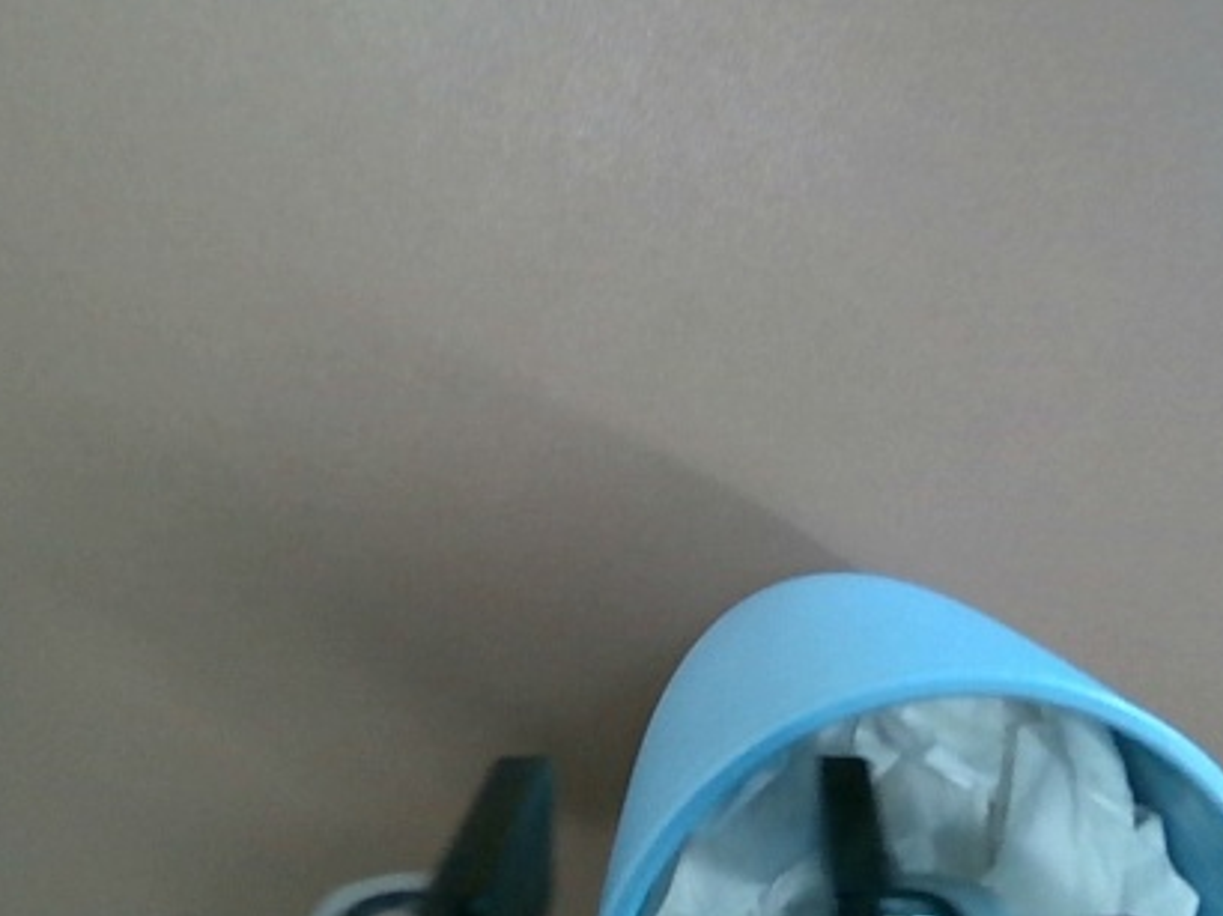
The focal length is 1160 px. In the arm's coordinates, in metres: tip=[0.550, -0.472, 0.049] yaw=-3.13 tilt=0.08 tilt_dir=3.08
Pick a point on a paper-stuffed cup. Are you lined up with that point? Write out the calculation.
Paper-stuffed cup: at (953, 848)
Where the gripper would land: (679, 822)
Error right in the picture ≈ 0.034 m
Error up in the picture ≈ 0.004 m
Picture right, in the arm's axes = (cos(yaw), sin(yaw)) = (cos(-3.13), sin(-3.13)) = (-1.000, -0.012)
Picture up, in the arm's axes = (-sin(yaw), cos(yaw)) = (0.012, -1.000)
Move = error right · picture right + error up · picture up = 0.034 · (-1.000, -0.012) + 0.004 · (0.012, -1.000) = (-0.034, -0.004) m
Target = tip + move = (0.550, -0.472) + (-0.034, -0.004) = (0.516, -0.476) m
Length of the move = √((-0.034)² + (-0.004)²) = 0.034 m
Lined up (within 0.02 m)? 0.034 ≥ 0.02, so no
